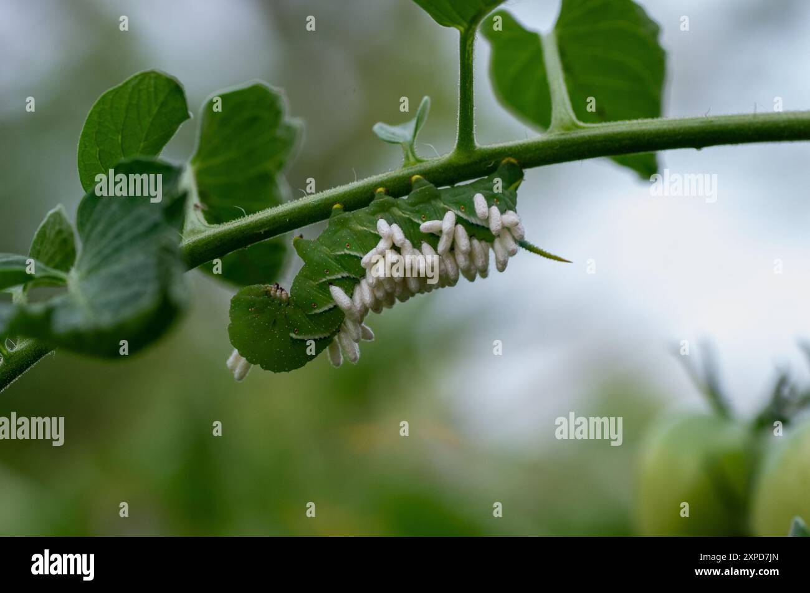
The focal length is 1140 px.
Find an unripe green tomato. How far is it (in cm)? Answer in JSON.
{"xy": [696, 477], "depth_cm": 33.5}
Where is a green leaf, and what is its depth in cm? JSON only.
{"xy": [245, 172], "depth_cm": 26.9}
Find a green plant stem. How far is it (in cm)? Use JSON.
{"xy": [466, 92], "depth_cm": 21.1}
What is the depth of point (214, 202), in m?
0.267
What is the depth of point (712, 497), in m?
0.334
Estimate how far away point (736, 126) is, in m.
0.208
